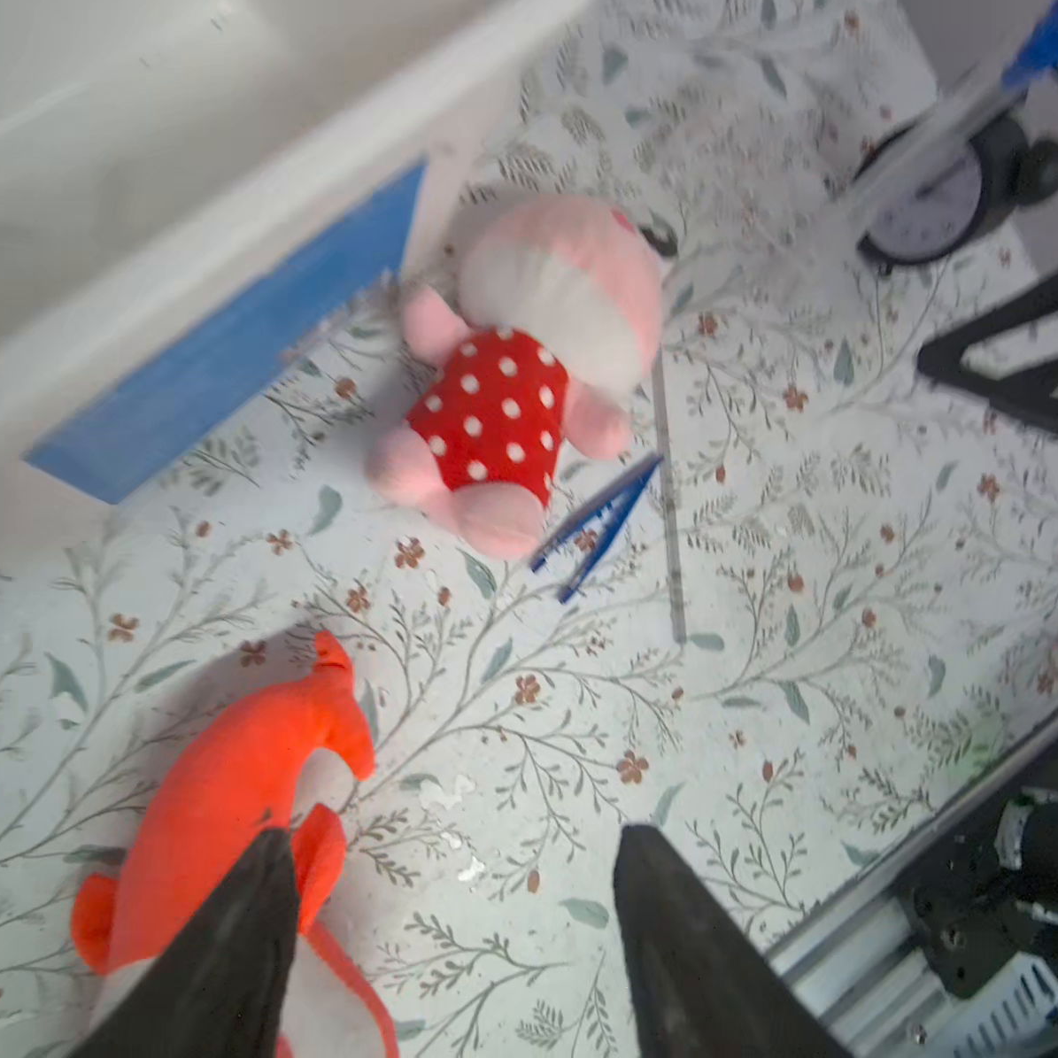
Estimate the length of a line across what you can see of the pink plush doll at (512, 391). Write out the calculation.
Real size ≈ 16.6 cm
Endpoints: (468, 543), (569, 196)
Size in the image = √((569 - 468)² + (543 - 196)²) = 361 px
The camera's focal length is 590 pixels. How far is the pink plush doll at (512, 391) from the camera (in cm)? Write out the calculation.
Distance from the camera = focal length · real size / size in the image = 590 · 16.6 / 361 = 27.1 cm
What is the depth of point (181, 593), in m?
0.30
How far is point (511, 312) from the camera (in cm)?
29.3
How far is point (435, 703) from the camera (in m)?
0.32
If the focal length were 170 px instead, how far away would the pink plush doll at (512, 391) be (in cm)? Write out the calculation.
Distance from the camera = focal length · real size / size in the image = 170 · 16.6 / 361 = 7.8 cm
